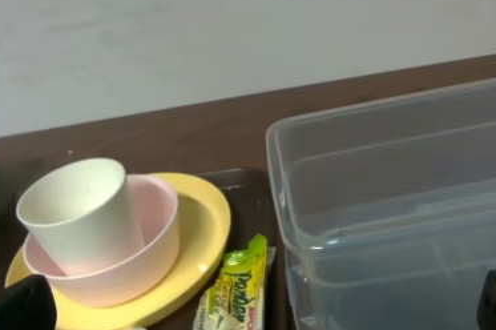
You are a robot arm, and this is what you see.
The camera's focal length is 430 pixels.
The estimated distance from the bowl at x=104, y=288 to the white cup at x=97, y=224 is 0.051 m.
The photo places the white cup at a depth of 0.275 m.
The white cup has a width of 0.068 m.
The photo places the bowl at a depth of 0.295 m.
